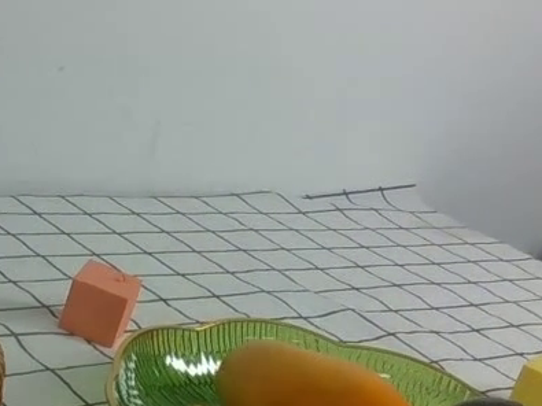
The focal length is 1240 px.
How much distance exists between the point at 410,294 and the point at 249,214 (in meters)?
0.174

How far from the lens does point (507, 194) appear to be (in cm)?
145.8

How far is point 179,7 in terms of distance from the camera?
3.383 ft

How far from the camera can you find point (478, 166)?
1401 millimetres

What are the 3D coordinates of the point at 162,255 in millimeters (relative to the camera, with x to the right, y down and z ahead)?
(-82, 40, 949)

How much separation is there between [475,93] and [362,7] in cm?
21.8

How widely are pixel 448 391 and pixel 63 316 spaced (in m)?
0.230

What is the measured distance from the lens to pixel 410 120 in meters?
1.293

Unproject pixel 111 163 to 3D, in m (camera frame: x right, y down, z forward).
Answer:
(-0.135, -0.034, 1.056)

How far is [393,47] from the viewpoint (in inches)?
48.30

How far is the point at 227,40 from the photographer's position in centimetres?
108.5

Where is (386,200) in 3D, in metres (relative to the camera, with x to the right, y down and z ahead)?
(0.116, -0.001, 1.309)

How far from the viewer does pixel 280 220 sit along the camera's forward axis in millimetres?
1135

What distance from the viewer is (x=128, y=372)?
2.081 feet

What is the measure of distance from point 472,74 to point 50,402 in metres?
0.782

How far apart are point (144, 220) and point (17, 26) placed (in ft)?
0.629

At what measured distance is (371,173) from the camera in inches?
50.73
